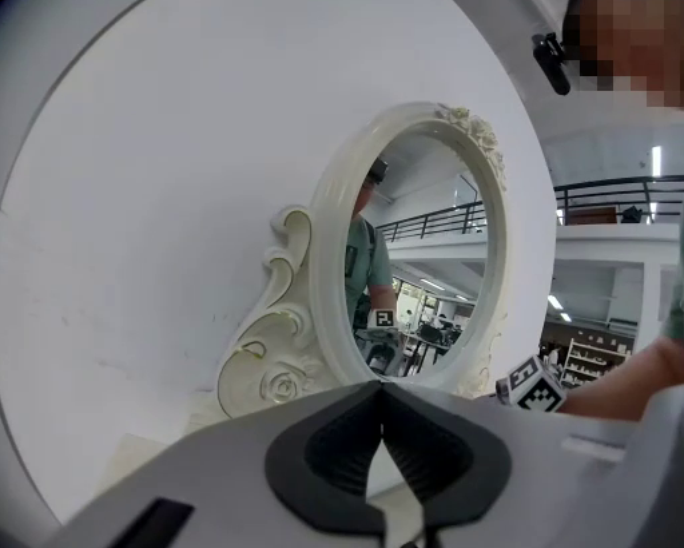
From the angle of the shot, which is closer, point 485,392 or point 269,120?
point 269,120

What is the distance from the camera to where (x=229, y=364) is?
9.09 inches

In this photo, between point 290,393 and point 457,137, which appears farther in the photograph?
point 457,137

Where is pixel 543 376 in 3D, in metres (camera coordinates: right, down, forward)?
(0.264, 0.137, 0.170)

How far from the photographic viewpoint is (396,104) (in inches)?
12.13

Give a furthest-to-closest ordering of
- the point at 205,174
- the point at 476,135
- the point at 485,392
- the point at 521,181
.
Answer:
the point at 521,181
the point at 485,392
the point at 476,135
the point at 205,174

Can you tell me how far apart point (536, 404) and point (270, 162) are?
1.630 ft

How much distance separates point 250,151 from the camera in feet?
0.83

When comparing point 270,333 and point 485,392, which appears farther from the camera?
point 485,392

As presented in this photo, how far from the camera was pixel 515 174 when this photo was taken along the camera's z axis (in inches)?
19.81

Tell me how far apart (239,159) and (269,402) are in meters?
0.33

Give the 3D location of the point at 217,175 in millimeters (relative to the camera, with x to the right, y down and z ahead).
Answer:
(-170, -131, 244)

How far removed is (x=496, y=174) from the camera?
0.42 metres

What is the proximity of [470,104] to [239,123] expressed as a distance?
58.3cm

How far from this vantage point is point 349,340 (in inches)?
11.23

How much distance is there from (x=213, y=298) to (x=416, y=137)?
45.4cm

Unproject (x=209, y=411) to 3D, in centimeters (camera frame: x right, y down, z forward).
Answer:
(-18.6, 18.0, 22.1)

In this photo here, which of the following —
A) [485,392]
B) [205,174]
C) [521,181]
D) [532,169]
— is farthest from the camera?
[532,169]

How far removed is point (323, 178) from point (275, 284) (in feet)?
0.52

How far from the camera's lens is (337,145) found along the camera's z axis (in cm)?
28.5

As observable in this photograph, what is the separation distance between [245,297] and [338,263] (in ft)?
0.44

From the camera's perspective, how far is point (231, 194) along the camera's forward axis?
25.2cm

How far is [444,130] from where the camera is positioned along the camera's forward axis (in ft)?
1.19
